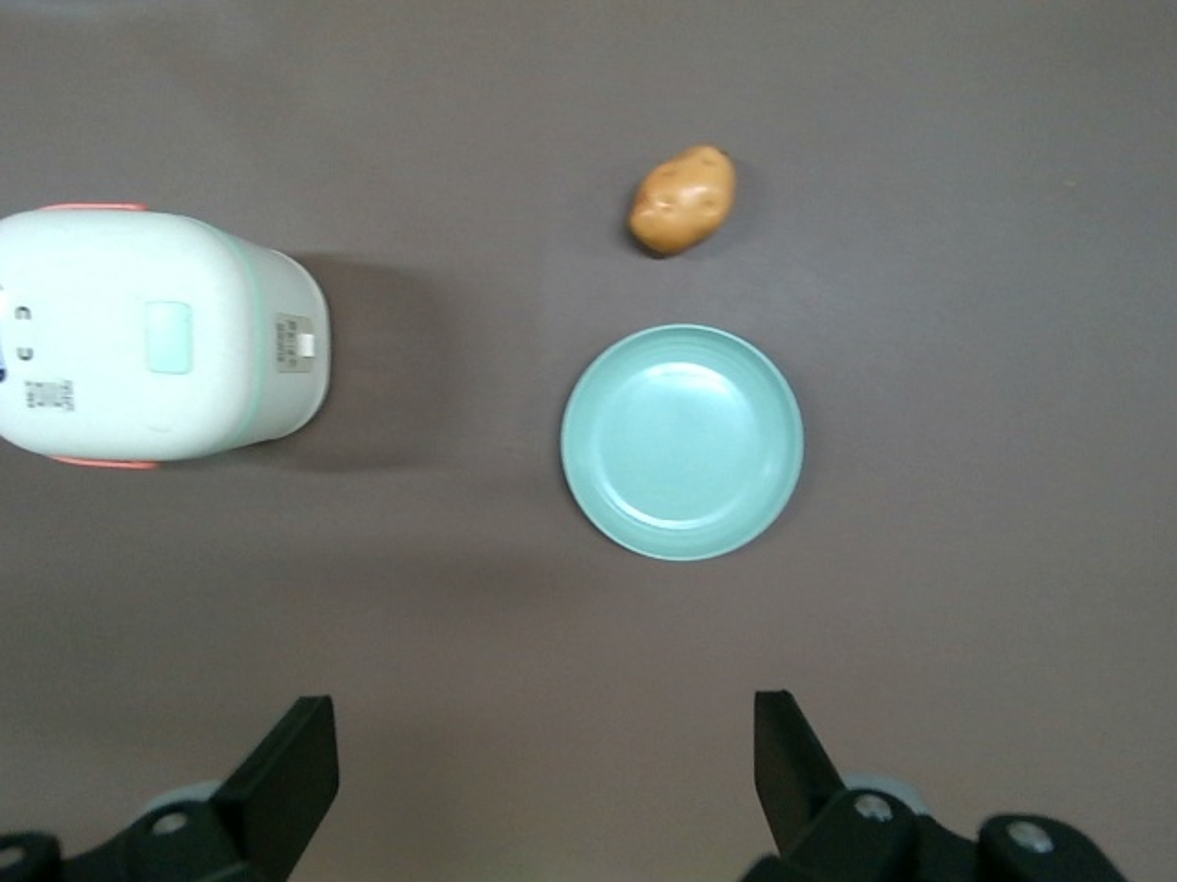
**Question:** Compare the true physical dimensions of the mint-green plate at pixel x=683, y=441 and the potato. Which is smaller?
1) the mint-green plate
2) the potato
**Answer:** 2) the potato

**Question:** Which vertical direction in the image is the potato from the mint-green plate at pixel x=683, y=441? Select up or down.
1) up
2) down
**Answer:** 1) up

